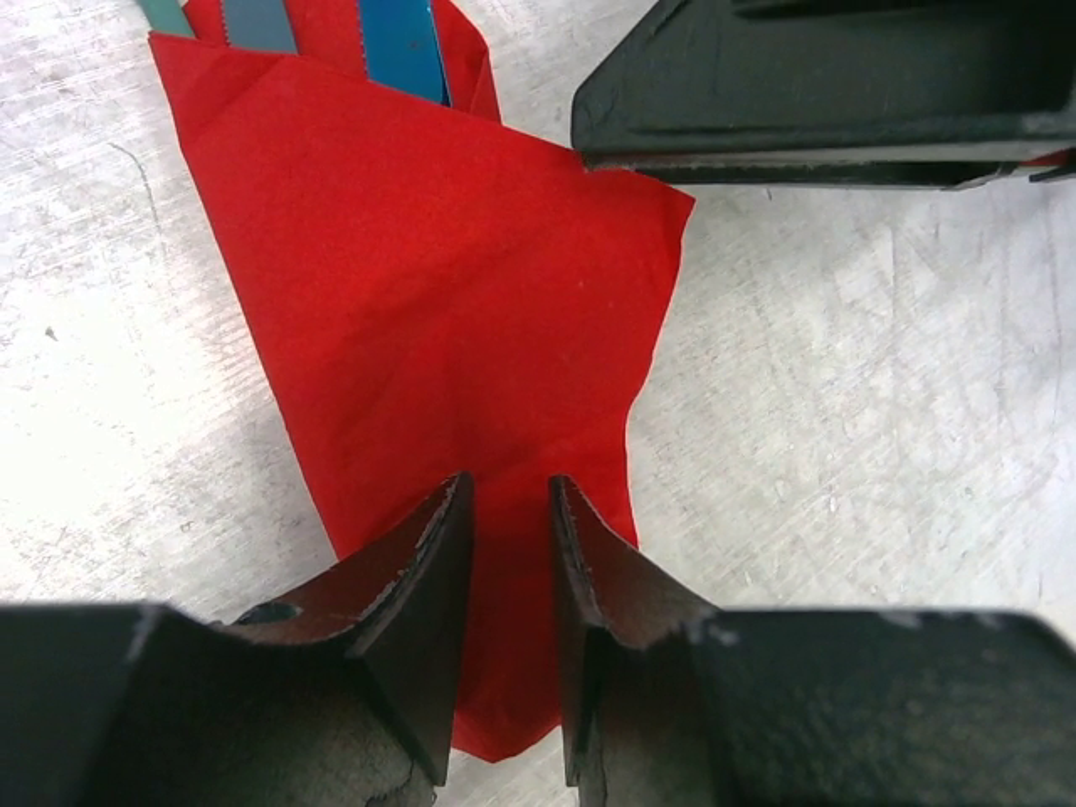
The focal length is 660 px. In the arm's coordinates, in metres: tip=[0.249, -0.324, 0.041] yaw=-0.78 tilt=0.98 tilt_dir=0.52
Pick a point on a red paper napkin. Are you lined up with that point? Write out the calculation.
Red paper napkin: pixel (454, 293)
Spot straight below the gripper: (490, 482)
Offset right in the image: about -0.012 m
Offset up in the image: about 0.044 m
Image right, in the arm's axes = (cos(yaw), sin(yaw)) = (cos(-0.78), sin(-0.78)) = (0.711, -0.703)
Image up, in the arm's axes = (-sin(yaw), cos(yaw)) = (0.703, 0.711)
Move = offset right * image right + offset up * image up = -0.012 * (0.711, -0.703) + 0.044 * (0.703, 0.711) = (0.022, 0.040) m
Target = tip + move = (0.249, -0.324) + (0.022, 0.040) = (0.271, -0.284) m
Length of the move = sqrt(0.022^2 + 0.040^2) = 0.046 m
Lined up (within 0.02 m)? 0.046 >= 0.02, so no
